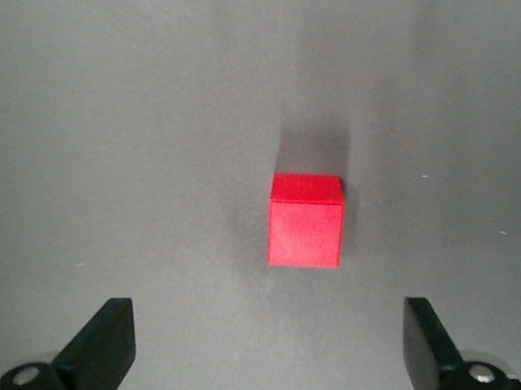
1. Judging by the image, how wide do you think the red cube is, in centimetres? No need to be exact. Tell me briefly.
The real width of the red cube is roughly 3 centimeters.
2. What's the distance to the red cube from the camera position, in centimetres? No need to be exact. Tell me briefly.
The distance from the camera to the red cube is 21 centimeters.
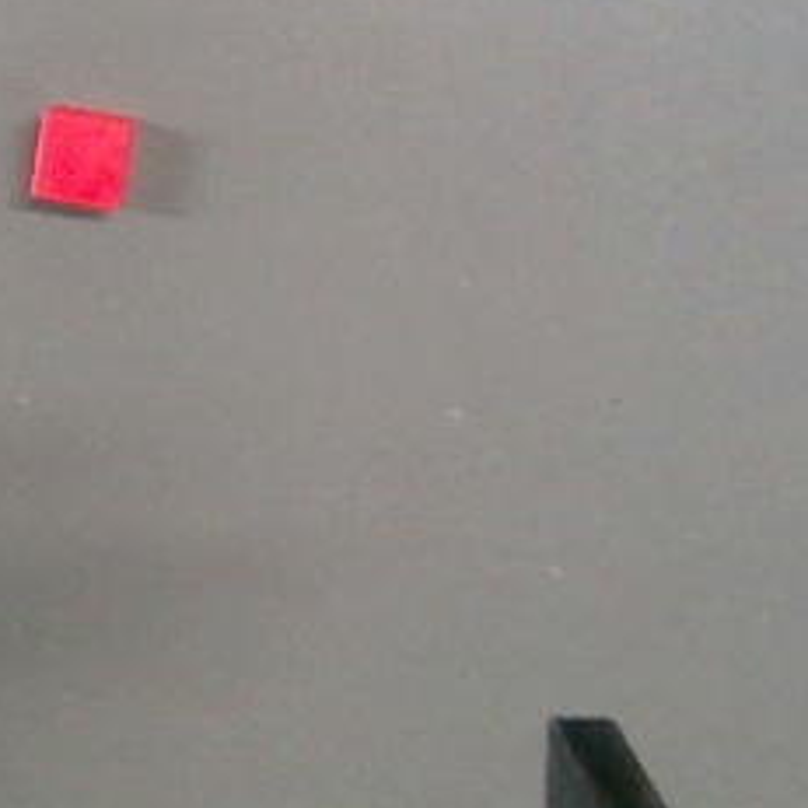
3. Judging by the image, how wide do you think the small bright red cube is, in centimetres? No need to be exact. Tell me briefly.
The real width of the small bright red cube is roughly 4 centimeters.
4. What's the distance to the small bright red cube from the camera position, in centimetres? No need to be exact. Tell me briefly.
The distance from the camera to the small bright red cube is 57 centimeters.
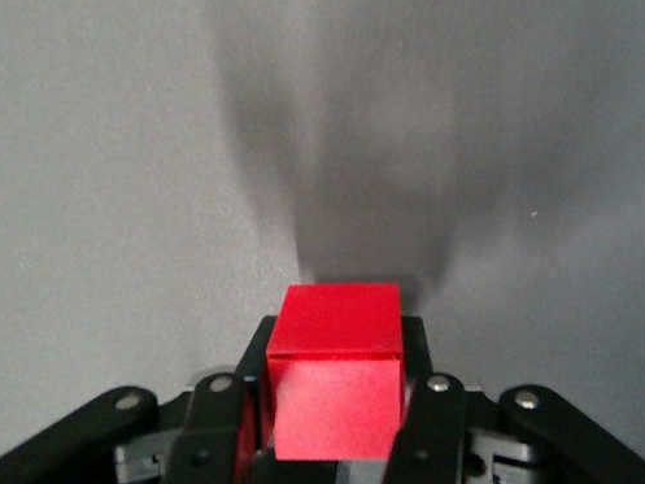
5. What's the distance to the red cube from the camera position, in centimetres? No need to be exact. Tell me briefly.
The distance from the camera to the red cube is 13 centimeters.
